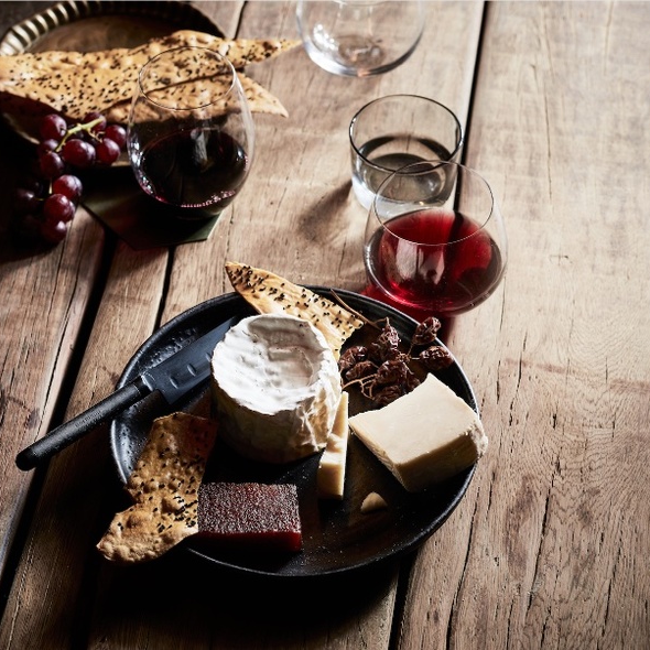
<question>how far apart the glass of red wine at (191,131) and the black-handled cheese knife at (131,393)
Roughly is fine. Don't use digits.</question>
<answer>twenty-three centimetres</answer>
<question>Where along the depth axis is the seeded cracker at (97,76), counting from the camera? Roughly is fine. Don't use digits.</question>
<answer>one hundred twenty-six centimetres</answer>
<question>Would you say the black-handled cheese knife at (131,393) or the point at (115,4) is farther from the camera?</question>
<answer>the point at (115,4)</answer>
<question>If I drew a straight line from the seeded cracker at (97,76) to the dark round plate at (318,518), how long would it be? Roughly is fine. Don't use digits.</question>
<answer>forty-four centimetres</answer>
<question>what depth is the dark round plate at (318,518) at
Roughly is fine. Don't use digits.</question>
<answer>one hundred two centimetres</answer>
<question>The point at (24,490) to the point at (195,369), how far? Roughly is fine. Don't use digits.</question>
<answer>fifteen centimetres</answer>
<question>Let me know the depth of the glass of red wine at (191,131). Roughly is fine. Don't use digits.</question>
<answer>one hundred seventeen centimetres</answer>
